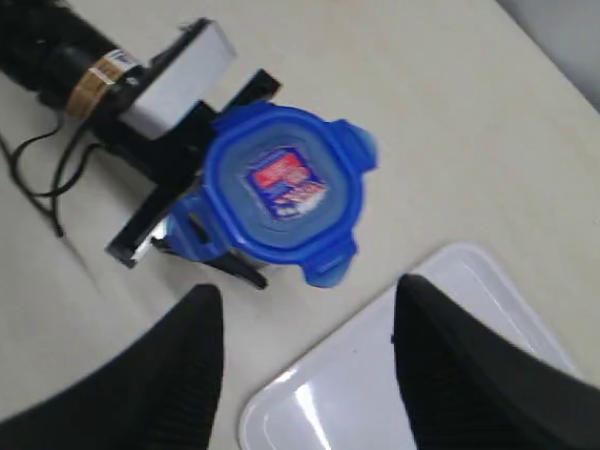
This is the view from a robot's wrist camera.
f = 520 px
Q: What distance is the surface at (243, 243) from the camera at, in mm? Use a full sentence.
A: Looking through the camera, the surface at (243, 243) is about 269 millimetres away.
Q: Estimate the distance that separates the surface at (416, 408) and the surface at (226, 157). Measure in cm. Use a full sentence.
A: The surface at (416, 408) and the surface at (226, 157) are 20.2 centimetres apart.
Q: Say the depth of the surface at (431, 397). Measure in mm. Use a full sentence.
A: The surface at (431, 397) has a depth from the camera of 96 millimetres.
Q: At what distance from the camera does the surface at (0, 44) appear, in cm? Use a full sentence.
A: From the viewpoint of this photo, the surface at (0, 44) is 29.9 centimetres away.
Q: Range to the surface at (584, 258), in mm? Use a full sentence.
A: Measured from the camera, the surface at (584, 258) is 504 millimetres away.
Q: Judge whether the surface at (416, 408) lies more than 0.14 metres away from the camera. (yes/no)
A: No.
